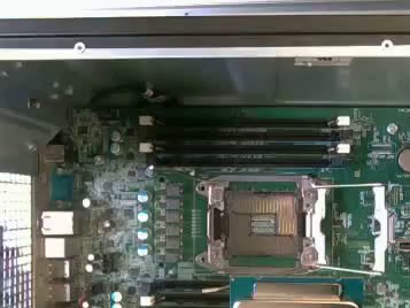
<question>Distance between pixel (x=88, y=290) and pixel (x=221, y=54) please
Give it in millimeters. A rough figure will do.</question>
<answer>Roughly 235 mm.</answer>
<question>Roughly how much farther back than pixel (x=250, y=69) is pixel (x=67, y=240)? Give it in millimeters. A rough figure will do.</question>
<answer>Roughly 79 mm.</answer>
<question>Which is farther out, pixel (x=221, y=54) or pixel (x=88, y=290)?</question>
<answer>Pixel (x=88, y=290).</answer>
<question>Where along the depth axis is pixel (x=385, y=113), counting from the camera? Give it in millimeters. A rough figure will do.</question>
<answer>Roughly 339 mm.</answer>
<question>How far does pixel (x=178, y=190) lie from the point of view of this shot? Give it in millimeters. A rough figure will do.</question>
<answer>Roughly 354 mm.</answer>
